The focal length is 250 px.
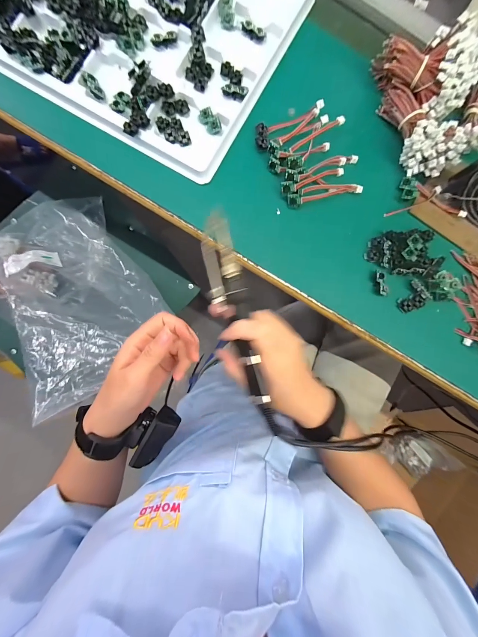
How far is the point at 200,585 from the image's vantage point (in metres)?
0.162

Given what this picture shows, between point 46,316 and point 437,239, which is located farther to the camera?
point 46,316

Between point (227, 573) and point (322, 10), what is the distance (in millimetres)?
611

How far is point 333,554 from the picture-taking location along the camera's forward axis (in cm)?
18.0

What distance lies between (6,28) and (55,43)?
78 millimetres

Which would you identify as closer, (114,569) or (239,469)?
(114,569)

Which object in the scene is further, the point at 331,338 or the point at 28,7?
the point at 331,338

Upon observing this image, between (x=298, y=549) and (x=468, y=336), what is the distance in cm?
30.9

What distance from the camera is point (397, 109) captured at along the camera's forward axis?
0.987 ft

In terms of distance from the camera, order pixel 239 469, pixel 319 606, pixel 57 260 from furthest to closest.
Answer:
1. pixel 57 260
2. pixel 239 469
3. pixel 319 606

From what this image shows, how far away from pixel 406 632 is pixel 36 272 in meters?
0.717

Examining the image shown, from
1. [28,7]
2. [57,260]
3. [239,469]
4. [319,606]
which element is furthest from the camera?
[57,260]

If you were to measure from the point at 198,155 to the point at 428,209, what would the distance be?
0.963ft

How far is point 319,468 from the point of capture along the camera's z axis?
0.992 feet

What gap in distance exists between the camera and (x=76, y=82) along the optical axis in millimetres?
289

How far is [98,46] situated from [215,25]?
0.145 metres

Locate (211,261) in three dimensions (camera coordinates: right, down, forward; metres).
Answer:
(-0.026, -0.054, 0.236)

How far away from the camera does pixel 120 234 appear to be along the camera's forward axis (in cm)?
56.8

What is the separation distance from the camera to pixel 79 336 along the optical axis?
370 mm

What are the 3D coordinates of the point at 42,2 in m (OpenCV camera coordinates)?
(-0.225, -0.362, 0.287)

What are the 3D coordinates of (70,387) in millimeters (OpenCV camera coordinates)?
(-225, 92, 335)

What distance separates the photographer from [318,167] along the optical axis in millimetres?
298

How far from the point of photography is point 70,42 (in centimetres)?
29.0
